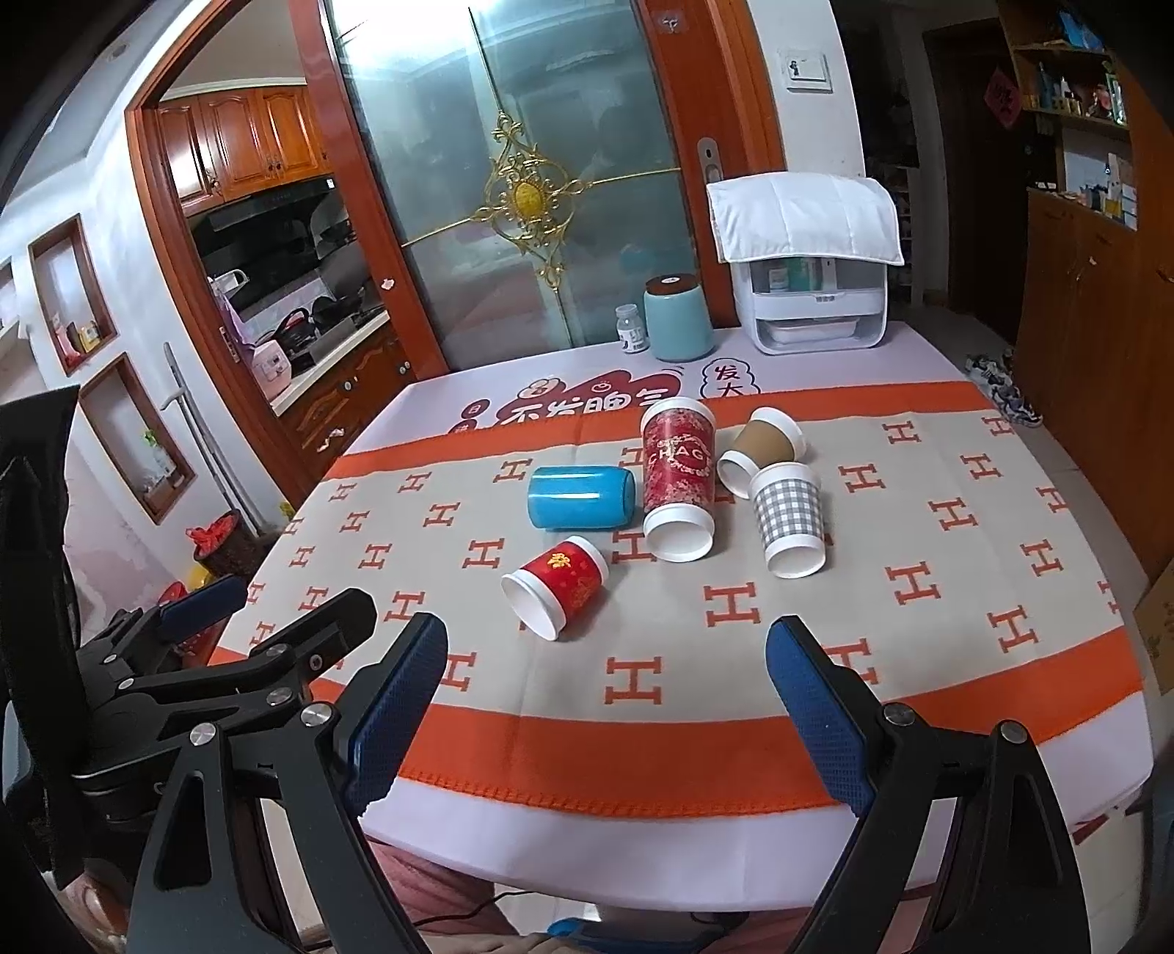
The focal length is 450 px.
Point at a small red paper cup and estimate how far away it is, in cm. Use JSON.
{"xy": [556, 584], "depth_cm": 37.3}
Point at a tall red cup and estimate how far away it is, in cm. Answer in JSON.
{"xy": [679, 425], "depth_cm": 46.4}
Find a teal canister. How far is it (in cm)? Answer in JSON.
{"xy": [679, 323], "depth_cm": 70.2}
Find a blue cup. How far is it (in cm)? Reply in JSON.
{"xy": [564, 498], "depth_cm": 46.3}
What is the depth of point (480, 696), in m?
0.37
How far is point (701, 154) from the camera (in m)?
0.62
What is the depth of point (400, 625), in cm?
44.8
